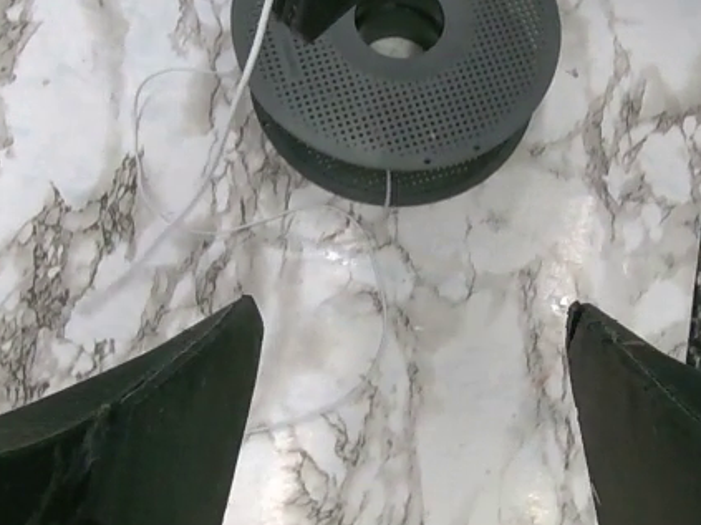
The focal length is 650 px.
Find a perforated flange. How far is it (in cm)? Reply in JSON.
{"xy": [353, 115], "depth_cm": 37.2}
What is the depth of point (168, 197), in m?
0.413
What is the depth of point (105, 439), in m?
0.081
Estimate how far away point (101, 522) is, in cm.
8.1
